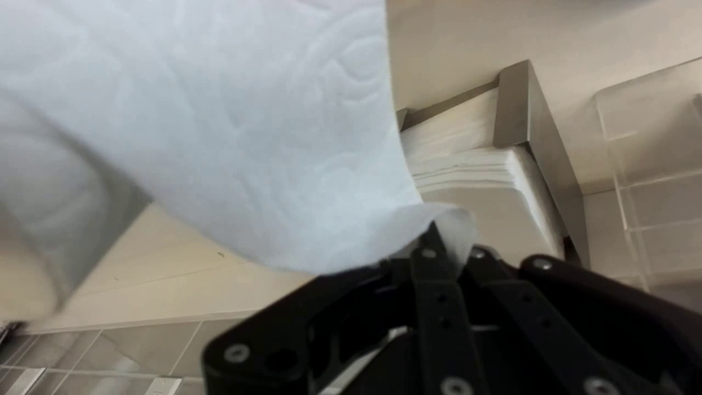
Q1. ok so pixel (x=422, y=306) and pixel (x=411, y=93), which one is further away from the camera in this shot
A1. pixel (x=411, y=93)

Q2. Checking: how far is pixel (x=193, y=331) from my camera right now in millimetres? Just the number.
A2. 673

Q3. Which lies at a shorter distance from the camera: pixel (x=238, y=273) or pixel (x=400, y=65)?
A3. pixel (x=400, y=65)

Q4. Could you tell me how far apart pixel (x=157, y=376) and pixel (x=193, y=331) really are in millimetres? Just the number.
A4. 81

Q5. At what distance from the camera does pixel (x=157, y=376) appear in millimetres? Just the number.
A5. 640

